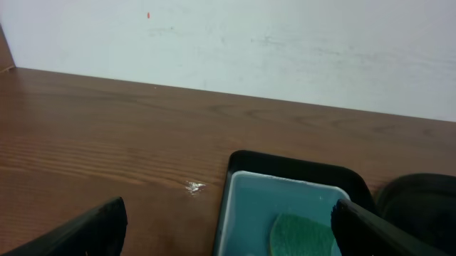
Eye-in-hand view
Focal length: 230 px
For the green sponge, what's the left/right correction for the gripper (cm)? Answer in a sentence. To be in line with the green sponge, the fingertips should slide 7.6 cm to the right.
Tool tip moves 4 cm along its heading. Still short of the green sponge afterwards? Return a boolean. true
